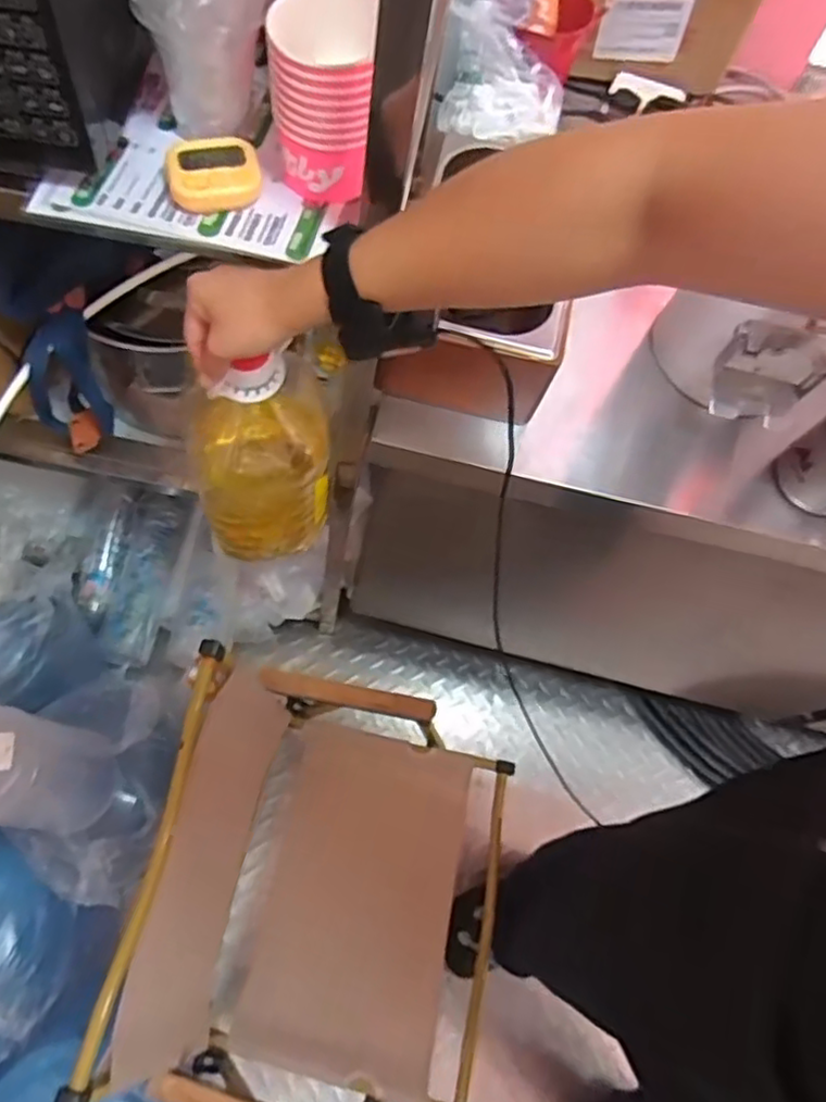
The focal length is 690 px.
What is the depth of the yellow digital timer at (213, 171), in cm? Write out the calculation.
Opposite edges: (165, 176), (262, 176)
Real size ≈ 7.2 cm
Size in pixels = 262 - 165 = 97 px
Distance = focal length * real size / size in pixels = 690 * 7.2 / 97 = 51.2 cm
